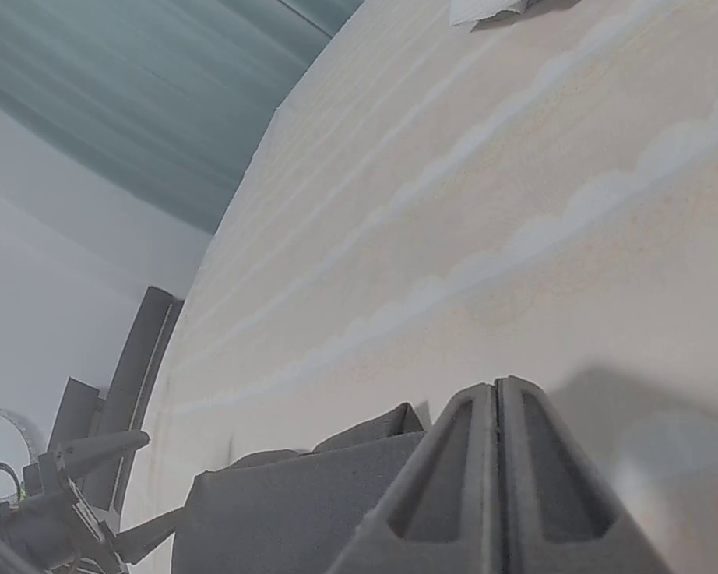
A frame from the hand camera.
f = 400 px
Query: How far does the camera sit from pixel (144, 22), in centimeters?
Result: 145.8 cm
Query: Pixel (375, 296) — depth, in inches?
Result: 8.6 in
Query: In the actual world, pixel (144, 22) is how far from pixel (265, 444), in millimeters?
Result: 1871 mm
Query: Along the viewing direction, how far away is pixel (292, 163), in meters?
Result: 0.620 m
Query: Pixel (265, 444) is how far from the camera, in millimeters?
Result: 283 mm
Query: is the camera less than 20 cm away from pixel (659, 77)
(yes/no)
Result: yes
